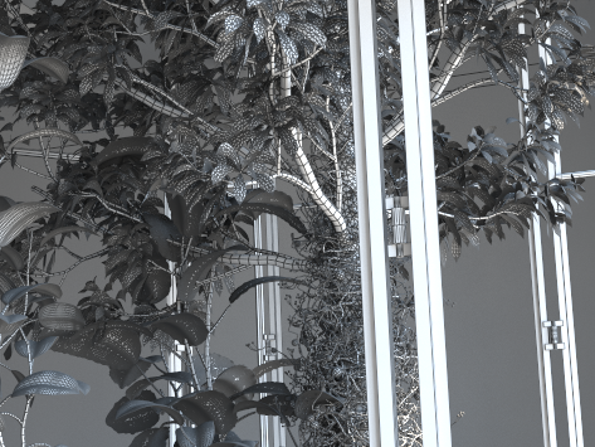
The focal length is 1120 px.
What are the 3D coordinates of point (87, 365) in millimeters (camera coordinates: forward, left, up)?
(8727, 1655, -1120)

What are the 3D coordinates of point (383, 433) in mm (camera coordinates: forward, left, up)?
(1917, -148, -363)

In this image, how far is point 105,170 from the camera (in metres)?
3.24

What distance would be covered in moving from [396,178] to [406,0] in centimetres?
169

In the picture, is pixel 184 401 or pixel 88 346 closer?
pixel 184 401

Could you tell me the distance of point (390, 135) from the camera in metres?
2.93

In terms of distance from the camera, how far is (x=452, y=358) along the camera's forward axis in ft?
25.6

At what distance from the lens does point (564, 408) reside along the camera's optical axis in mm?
7482

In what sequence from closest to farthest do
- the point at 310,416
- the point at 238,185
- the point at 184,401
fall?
the point at 238,185
the point at 310,416
the point at 184,401

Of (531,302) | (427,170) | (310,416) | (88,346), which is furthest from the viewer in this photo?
(531,302)

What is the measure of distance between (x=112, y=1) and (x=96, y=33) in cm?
10

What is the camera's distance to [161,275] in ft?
11.2

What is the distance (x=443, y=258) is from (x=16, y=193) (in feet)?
20.6

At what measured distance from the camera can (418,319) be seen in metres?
1.93

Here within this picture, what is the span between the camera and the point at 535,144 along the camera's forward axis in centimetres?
373

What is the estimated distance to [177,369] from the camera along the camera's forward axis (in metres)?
3.82

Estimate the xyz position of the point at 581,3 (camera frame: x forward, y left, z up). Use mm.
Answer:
(7935, -1999, 1546)

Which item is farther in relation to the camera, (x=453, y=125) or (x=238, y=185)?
(x=453, y=125)

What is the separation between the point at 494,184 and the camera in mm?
3389

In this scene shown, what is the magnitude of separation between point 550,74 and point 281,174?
65cm

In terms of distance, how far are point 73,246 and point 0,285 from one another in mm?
6864

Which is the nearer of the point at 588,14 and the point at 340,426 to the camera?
the point at 340,426

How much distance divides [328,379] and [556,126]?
2.72 ft
